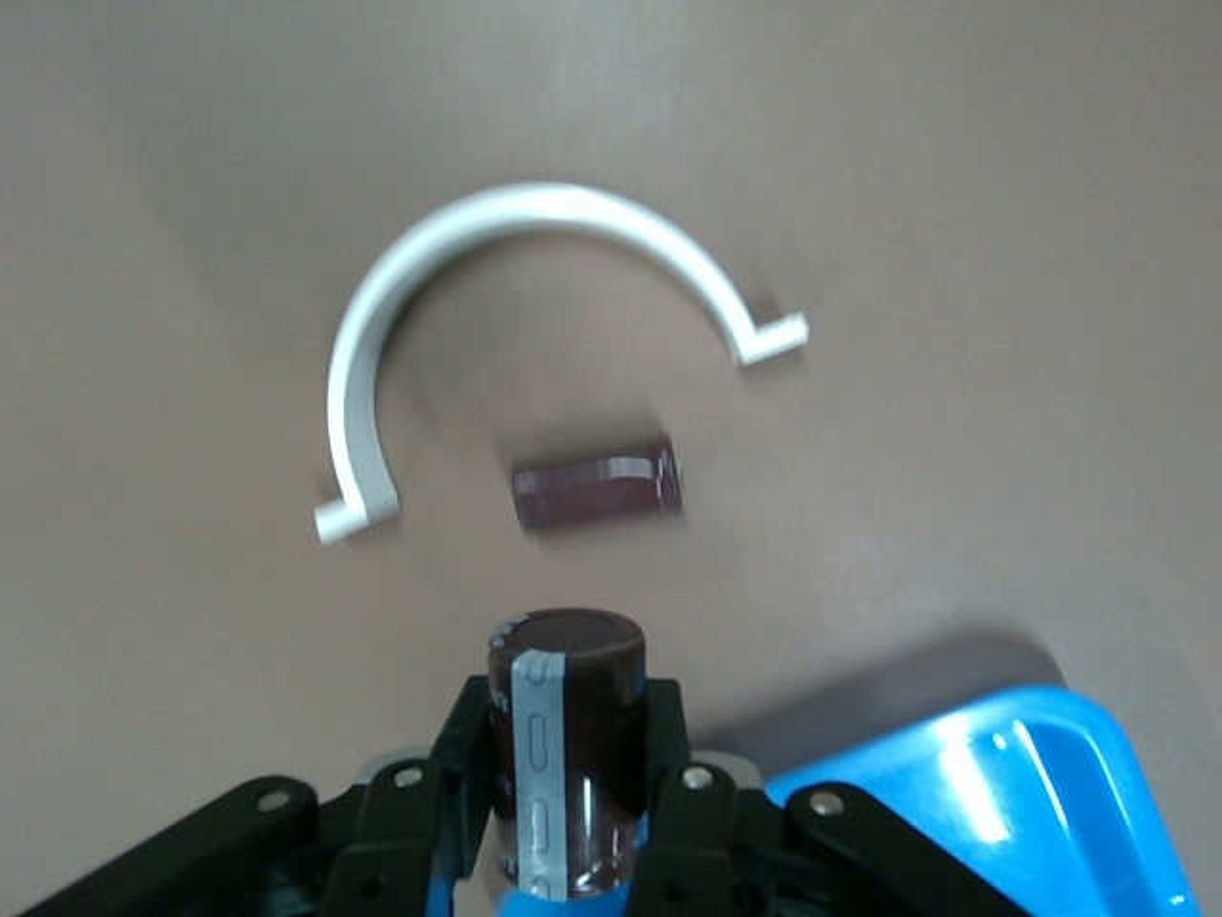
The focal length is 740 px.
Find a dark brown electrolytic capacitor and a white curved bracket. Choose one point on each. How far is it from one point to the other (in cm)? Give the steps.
Dark brown electrolytic capacitor: pixel (634, 478), depth ~ 27.1 cm
White curved bracket: pixel (482, 218), depth ~ 26.4 cm
Difference across the image ~ 10.8 cm
Depth difference = 27.1 - 26.4 = 0.7 cm
Distance = sqrt(difference across the image**2 + depth difference**2) = sqrt(10.8**2 + 0.7**2) = 10.8 cm
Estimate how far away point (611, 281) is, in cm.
28.7
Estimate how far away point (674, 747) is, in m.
0.130
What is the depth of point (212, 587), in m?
0.317
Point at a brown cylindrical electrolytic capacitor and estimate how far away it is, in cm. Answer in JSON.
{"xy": [566, 667], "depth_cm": 12.8}
